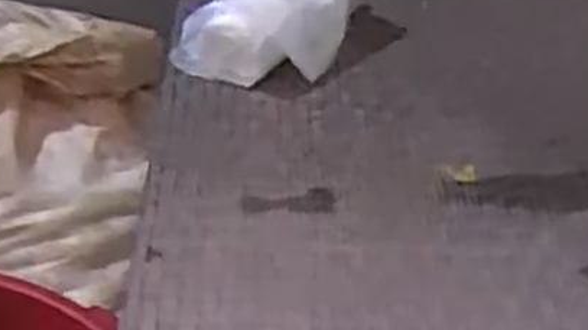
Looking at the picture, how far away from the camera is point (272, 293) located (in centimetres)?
54.3

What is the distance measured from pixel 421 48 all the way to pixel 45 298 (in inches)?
13.05

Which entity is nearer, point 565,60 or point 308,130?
point 308,130

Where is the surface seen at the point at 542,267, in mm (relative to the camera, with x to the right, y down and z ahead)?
(135, 55, 563)

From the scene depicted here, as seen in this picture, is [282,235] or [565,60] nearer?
[282,235]

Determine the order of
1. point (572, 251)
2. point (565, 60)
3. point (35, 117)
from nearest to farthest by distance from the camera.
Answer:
1. point (572, 251)
2. point (565, 60)
3. point (35, 117)

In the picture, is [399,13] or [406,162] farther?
[399,13]

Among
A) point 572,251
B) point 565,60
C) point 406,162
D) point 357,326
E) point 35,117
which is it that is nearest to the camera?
point 357,326

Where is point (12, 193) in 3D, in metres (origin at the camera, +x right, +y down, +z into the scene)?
(-0.360, 0.036, 1.378)

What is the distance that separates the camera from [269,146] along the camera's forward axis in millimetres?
641

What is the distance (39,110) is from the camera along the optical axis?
1349 mm

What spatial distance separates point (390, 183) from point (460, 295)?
101mm

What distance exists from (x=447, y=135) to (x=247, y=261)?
166 millimetres

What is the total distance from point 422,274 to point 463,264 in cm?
2.6

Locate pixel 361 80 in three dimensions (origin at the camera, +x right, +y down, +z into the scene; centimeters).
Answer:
(4.6, -5.7, 71.1)

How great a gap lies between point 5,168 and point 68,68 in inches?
6.13

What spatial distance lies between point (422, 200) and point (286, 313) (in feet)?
0.409

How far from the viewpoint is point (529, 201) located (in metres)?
0.617

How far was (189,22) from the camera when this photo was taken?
0.695m

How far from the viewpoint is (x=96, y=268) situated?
4.608ft

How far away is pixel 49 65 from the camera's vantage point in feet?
4.366

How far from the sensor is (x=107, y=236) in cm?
140.4

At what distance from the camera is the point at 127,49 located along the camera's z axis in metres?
1.413
